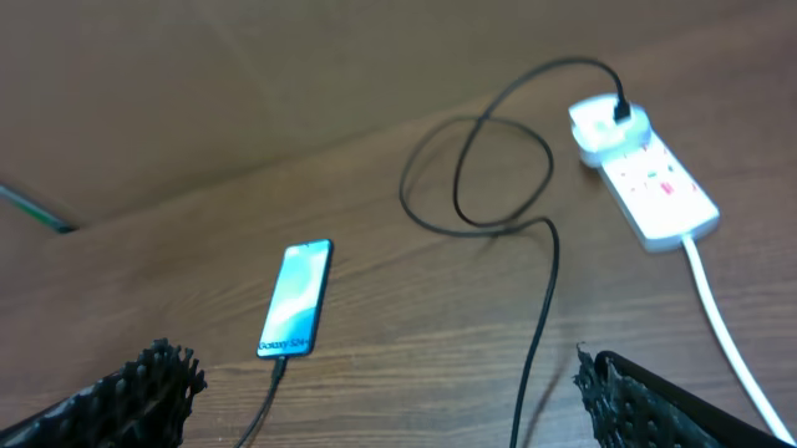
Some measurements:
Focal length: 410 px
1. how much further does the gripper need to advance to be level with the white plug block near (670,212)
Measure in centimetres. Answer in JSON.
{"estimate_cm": 26.2}
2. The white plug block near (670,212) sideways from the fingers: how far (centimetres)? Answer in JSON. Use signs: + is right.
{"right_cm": 24.6}
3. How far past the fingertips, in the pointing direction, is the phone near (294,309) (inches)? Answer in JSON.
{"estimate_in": 13.0}
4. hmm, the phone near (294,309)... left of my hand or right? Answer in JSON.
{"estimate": "left"}
